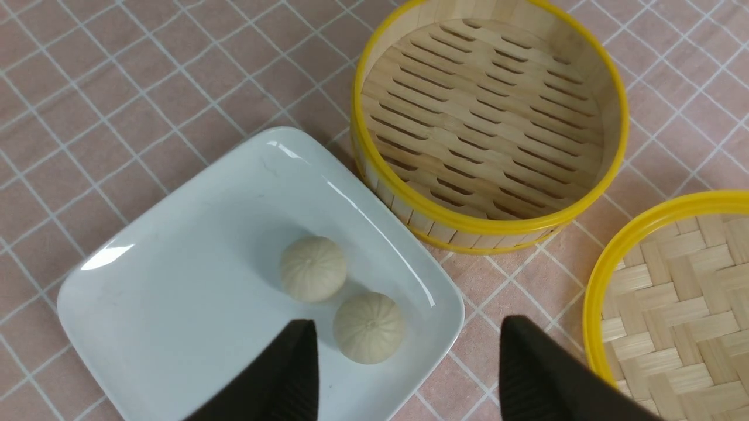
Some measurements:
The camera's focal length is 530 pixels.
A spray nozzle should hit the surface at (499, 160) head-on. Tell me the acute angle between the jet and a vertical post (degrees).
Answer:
3°
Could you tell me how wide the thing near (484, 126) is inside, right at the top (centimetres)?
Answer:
21 centimeters
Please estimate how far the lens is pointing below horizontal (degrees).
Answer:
69°
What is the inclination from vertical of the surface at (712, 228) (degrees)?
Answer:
65°
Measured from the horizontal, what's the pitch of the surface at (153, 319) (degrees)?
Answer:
2°
